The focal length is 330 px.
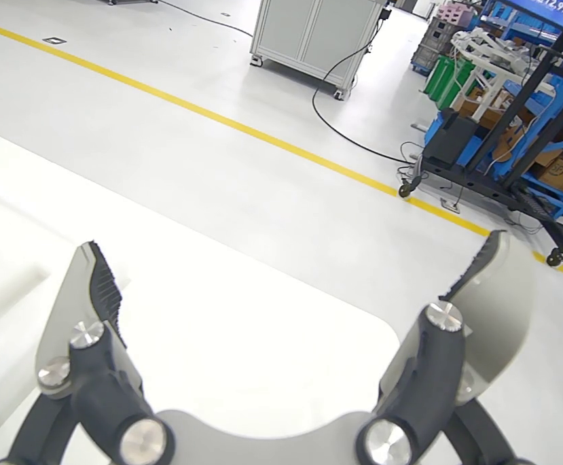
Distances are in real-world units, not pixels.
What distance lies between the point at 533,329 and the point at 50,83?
2.751 m

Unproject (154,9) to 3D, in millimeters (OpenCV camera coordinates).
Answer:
(-1417, -2421, 3417)

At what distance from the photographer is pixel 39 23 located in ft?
7.809

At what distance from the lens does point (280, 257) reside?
4.157 feet

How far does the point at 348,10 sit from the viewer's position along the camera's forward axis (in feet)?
8.069

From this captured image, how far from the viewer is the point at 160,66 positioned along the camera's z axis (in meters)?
2.331

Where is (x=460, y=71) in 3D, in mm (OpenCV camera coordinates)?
(1881, -1708, 3379)

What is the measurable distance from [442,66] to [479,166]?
233.9cm

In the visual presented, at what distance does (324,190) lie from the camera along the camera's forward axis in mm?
1700

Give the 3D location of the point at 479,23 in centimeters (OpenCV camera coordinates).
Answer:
(269.0, -284.3, 425.6)

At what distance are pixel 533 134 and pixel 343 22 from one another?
1.619 m

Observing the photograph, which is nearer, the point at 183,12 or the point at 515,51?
the point at 515,51

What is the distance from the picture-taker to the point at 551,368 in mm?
1257

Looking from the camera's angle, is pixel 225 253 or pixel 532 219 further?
pixel 532 219

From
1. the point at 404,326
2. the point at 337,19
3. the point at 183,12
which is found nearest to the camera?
the point at 404,326

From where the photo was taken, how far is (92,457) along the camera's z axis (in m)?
0.245

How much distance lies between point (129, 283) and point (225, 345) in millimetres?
129

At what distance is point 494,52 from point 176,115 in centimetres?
200.0

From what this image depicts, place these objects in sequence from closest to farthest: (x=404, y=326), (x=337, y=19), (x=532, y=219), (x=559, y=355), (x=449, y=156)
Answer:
(x=404, y=326) < (x=559, y=355) < (x=449, y=156) < (x=532, y=219) < (x=337, y=19)

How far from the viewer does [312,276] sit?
1237mm

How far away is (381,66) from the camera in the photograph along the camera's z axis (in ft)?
14.004

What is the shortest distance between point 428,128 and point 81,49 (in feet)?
8.865
